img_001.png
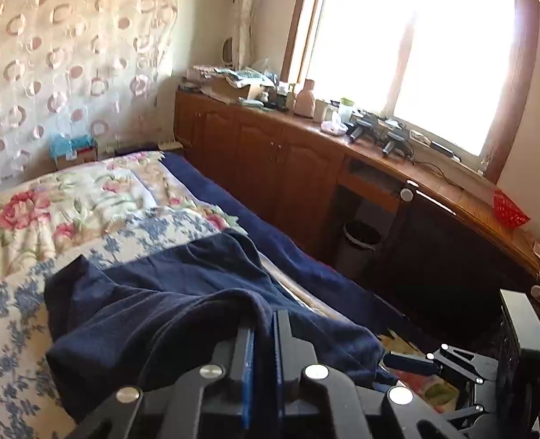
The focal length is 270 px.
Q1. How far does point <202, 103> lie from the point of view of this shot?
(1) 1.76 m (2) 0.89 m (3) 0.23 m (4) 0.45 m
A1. (1)

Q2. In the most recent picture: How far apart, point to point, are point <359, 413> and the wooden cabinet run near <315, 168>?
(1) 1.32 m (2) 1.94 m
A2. (1)

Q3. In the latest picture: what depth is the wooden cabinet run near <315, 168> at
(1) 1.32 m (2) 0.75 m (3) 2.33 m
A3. (1)

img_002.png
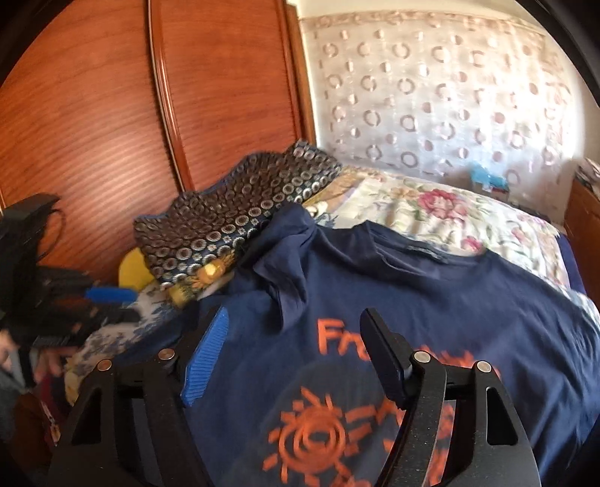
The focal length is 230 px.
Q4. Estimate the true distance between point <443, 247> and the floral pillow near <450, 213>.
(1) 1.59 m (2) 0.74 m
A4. (2)

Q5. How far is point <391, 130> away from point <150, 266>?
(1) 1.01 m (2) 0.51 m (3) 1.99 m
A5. (3)

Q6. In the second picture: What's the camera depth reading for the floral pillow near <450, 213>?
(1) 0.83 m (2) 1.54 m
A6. (1)

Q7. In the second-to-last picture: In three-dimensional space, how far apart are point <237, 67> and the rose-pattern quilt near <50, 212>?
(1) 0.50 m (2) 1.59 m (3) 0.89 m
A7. (2)

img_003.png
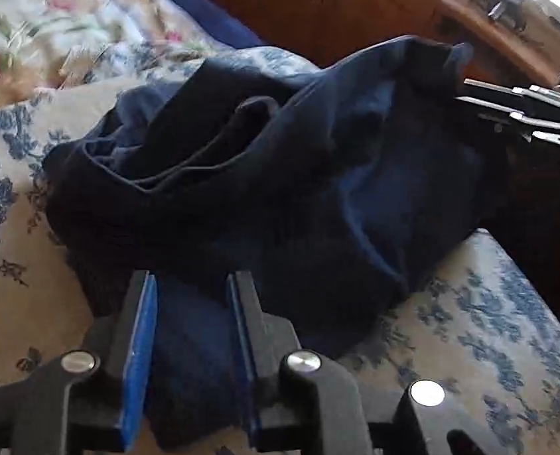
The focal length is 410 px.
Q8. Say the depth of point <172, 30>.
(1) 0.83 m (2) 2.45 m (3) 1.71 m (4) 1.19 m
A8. (1)

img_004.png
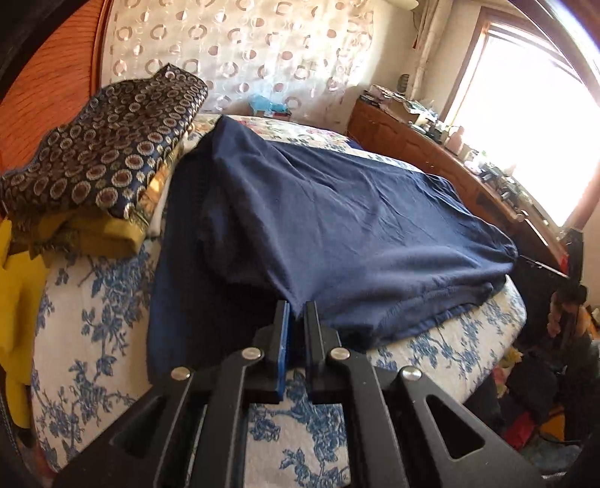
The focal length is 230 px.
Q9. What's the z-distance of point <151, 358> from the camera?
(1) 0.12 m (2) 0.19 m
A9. (1)

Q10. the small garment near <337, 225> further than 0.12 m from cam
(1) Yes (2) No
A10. (1)

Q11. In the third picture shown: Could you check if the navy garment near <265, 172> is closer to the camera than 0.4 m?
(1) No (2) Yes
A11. (2)

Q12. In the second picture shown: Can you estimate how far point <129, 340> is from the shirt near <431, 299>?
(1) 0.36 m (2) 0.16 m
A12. (1)

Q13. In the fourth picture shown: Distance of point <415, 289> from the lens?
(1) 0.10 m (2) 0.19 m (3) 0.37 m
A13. (2)

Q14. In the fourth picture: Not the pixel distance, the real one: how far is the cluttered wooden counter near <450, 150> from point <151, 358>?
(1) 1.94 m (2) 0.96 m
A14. (1)

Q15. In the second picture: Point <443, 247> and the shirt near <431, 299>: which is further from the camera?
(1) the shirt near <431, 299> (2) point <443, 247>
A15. (2)

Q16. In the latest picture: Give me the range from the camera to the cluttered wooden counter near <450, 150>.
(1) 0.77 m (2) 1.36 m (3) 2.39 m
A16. (2)

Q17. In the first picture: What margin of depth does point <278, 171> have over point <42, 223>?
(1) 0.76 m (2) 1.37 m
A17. (1)

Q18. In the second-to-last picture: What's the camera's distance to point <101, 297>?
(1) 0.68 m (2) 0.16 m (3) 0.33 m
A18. (2)

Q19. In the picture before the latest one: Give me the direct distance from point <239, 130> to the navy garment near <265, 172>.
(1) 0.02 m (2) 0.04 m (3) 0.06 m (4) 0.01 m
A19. (1)

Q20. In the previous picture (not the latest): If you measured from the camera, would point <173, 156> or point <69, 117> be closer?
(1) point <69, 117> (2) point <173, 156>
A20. (2)

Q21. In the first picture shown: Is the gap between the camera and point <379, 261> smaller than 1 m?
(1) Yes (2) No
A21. (1)

